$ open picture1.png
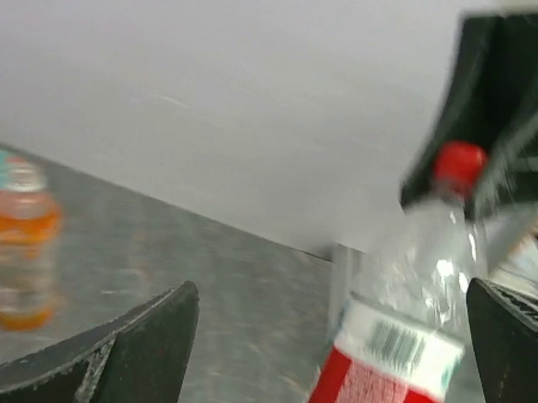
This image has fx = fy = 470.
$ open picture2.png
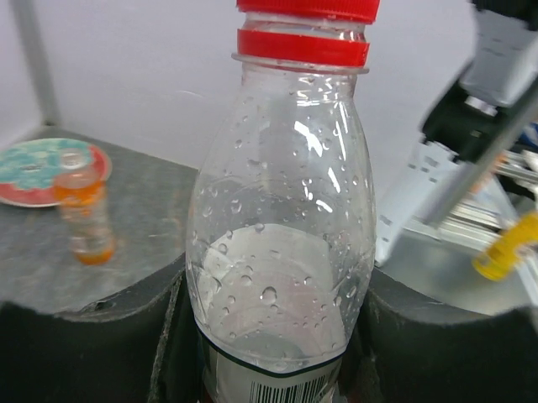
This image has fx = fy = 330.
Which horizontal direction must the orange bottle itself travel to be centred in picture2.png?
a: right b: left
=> a
